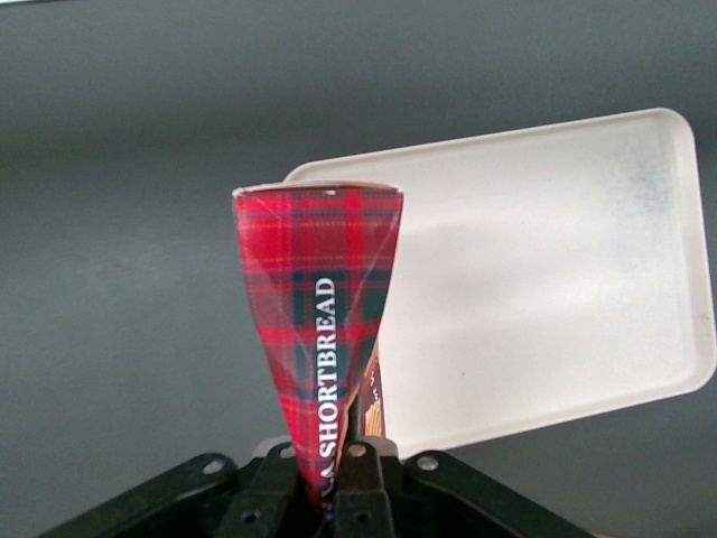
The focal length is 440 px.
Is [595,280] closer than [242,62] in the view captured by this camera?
No

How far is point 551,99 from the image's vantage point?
1.240ft

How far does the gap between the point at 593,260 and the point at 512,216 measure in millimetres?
86

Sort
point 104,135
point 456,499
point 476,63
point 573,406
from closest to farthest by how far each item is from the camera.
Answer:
point 456,499
point 104,135
point 476,63
point 573,406

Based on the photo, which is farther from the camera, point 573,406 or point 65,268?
point 573,406

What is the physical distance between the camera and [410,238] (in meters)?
0.372

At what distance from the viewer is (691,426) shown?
0.413 metres

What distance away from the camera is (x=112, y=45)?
34.3 centimetres

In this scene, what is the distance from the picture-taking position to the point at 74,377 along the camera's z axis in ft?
1.179

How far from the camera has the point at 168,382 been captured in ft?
1.200

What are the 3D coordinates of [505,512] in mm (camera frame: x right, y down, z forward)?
(30, 50, 90)

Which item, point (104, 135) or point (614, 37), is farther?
point (614, 37)

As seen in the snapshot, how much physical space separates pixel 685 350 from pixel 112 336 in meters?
0.514

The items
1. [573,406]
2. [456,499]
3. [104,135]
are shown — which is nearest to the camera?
[456,499]

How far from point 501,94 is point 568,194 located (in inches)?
4.16

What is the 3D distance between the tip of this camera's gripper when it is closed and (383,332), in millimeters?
214

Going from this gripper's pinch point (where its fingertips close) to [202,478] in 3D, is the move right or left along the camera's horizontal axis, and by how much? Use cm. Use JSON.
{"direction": "left", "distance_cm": 2.6}

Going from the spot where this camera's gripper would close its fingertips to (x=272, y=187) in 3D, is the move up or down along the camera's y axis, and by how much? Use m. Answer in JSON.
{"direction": "up", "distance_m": 0.071}

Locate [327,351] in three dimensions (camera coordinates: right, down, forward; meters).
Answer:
(-0.008, 0.017, 0.098)

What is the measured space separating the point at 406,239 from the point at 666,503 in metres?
0.360

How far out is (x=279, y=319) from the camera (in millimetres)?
98

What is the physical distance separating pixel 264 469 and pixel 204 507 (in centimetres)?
1.6

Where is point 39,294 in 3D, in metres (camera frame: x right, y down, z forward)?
(-0.262, 0.016, 0.351)

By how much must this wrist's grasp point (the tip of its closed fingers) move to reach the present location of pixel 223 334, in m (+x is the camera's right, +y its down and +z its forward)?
(-0.105, -0.002, 0.203)

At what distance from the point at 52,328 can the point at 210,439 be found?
0.521 feet

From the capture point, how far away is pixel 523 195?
0.380 meters

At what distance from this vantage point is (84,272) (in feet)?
1.158
